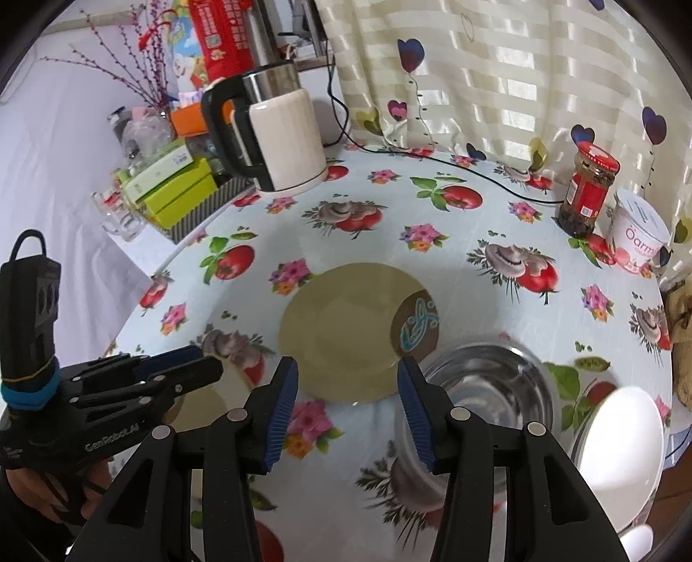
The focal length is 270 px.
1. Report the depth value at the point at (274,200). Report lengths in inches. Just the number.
17.3
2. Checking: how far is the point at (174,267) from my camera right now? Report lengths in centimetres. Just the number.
38.0
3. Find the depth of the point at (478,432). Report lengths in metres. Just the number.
0.064
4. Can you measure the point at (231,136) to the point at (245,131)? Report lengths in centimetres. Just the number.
4.4
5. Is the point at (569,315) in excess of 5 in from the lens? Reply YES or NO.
YES
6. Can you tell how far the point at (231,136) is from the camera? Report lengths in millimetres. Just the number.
310
